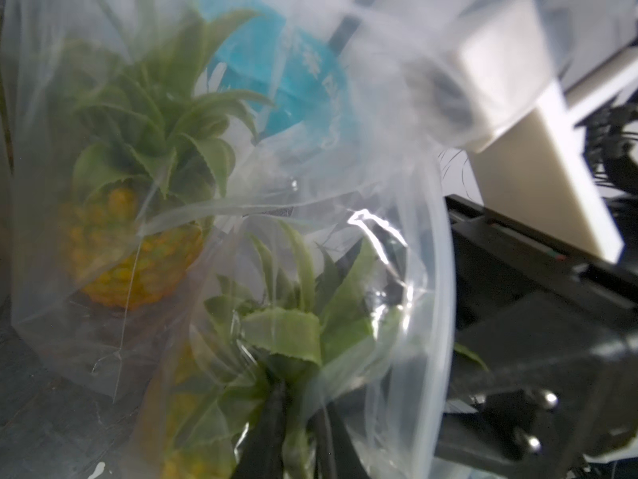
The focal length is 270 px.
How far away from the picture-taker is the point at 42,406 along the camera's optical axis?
166 millimetres

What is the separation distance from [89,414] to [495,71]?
0.284 metres

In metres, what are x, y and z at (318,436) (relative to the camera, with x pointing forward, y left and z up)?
(0.070, 0.001, -0.048)

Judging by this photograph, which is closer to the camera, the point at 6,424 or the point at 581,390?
the point at 581,390

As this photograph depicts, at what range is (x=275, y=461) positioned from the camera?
6.1 cm

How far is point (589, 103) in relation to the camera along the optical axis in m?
0.073

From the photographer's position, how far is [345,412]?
0.083m

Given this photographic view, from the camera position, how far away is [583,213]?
9.6cm

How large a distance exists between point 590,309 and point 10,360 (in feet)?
1.008

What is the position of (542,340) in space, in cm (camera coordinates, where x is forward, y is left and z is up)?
(8.0, -6.2, -2.7)

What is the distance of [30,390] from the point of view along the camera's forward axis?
16.6cm

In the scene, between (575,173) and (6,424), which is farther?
(6,424)

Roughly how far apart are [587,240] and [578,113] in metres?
0.048

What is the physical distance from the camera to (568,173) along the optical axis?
3.49 inches

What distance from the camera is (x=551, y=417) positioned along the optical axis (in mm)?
88
